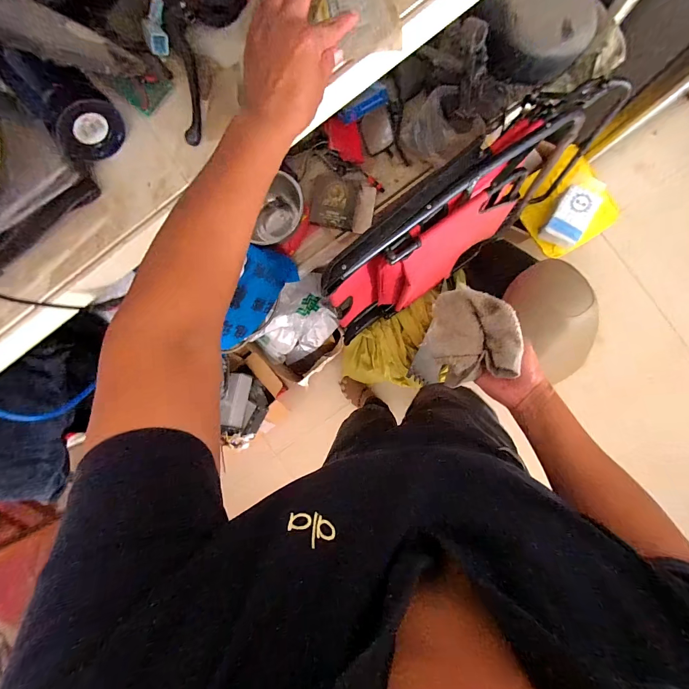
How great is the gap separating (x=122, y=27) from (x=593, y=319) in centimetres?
133.0

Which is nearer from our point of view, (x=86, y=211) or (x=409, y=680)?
(x=409, y=680)

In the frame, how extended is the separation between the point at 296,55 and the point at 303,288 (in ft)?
2.883

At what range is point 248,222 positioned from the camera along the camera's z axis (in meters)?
0.310

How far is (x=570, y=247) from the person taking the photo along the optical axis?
115.3cm

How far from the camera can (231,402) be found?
1.148 metres

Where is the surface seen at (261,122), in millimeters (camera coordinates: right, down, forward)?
(-77, -206, 311)

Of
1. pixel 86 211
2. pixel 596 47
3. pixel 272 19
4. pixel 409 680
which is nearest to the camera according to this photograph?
pixel 409 680

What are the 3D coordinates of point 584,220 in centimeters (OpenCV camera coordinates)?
(80.7, -41.6, 112.4)

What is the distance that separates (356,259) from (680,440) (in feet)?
6.051

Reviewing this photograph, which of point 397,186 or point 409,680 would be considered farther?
point 397,186

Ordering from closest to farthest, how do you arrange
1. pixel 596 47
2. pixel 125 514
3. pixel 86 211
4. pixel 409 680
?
pixel 409 680 → pixel 125 514 → pixel 86 211 → pixel 596 47

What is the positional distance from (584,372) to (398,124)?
1527 mm

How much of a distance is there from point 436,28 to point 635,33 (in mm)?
871

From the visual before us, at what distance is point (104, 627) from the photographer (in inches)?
6.20

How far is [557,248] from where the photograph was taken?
3.870ft

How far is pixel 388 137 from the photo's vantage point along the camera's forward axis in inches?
35.87

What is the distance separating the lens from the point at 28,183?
1.381ft

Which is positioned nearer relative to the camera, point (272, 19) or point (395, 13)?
point (272, 19)

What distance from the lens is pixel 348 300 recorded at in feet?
3.235

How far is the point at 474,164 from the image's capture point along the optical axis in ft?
2.379

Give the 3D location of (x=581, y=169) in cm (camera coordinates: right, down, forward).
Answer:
(84.4, -62.2, 119.0)

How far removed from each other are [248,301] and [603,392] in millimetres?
1791
